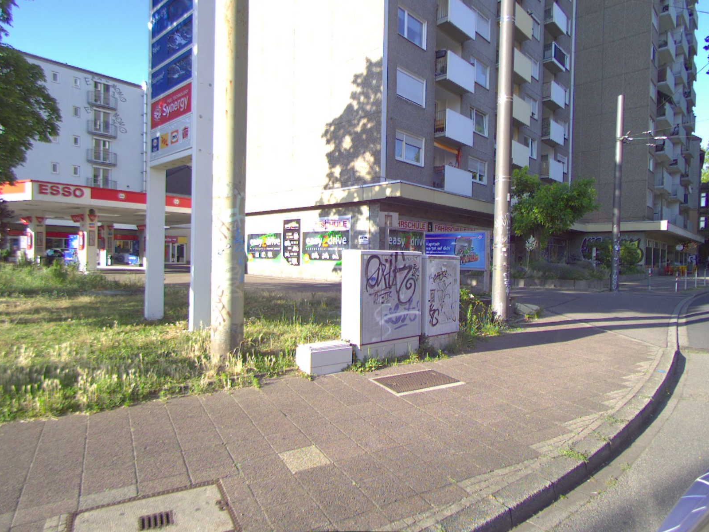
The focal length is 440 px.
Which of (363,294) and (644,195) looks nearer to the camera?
(363,294)

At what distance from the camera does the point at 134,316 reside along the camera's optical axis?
771 cm

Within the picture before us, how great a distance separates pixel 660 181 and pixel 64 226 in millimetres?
55290

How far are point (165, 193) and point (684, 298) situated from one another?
18.8 metres

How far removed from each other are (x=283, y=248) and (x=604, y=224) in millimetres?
26432

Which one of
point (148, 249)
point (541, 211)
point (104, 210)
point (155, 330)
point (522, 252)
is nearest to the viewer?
point (155, 330)

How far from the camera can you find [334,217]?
21231mm

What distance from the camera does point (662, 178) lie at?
126 ft

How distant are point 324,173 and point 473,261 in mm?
12483

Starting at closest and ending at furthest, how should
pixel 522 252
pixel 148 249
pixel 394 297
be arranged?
pixel 394 297 < pixel 148 249 < pixel 522 252

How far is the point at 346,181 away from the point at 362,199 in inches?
58.3

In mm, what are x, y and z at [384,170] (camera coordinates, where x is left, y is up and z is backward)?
(-1318, 4026, -19159)

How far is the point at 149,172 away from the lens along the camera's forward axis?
7.75 meters

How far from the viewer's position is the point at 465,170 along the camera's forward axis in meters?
22.9

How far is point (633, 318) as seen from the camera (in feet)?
34.9

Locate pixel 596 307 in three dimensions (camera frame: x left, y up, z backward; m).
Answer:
(-6.65, -1.11, -12.05)

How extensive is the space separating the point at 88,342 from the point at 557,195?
65.3 ft

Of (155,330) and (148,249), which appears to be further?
(148,249)

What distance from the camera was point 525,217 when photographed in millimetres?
22386

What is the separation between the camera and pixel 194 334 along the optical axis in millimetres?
6302

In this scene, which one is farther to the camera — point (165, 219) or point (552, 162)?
point (552, 162)

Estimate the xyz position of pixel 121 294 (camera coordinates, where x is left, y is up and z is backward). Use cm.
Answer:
(619, -73, -1173)

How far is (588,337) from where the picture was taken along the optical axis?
772cm
